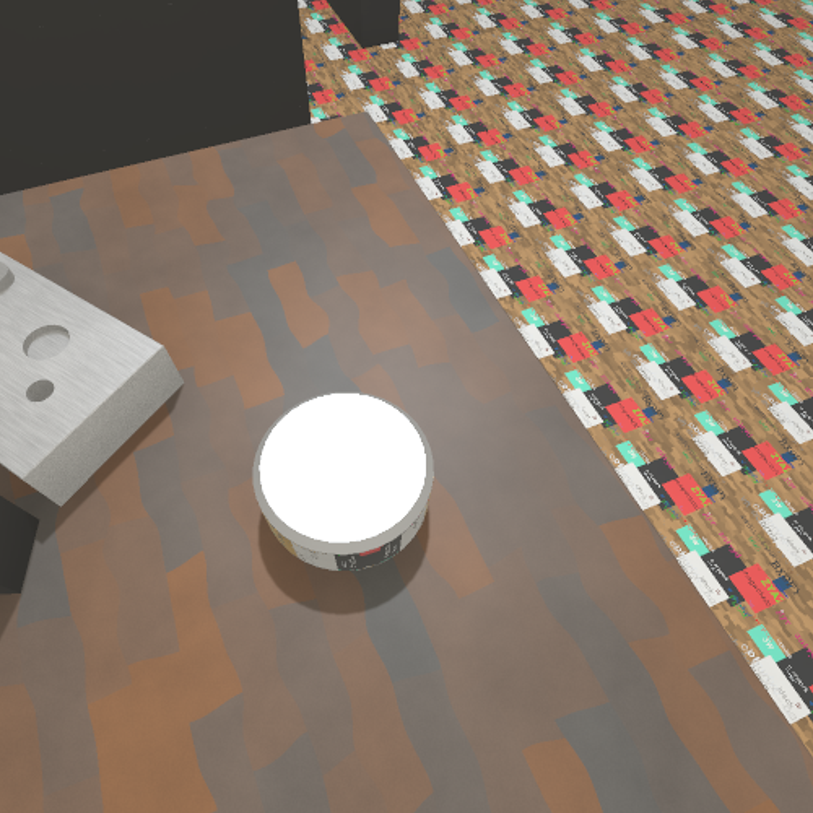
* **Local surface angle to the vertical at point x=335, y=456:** 90 degrees
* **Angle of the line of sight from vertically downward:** 33 degrees
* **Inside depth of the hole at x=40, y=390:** 12 millimetres
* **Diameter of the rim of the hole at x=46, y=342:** 24 millimetres
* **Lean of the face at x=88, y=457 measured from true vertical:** 0 degrees
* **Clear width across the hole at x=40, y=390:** 14 millimetres
